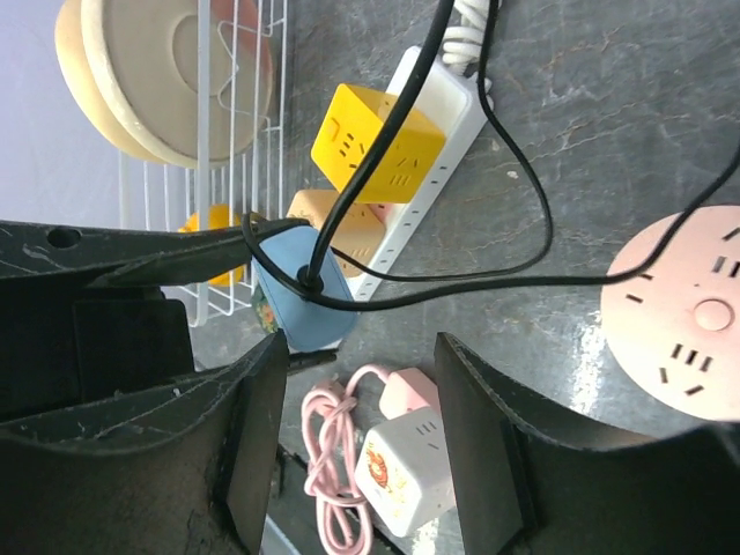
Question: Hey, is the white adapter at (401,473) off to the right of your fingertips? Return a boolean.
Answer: True

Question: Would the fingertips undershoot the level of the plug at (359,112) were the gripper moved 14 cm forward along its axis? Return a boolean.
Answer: True

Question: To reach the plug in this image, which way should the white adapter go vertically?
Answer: Up.

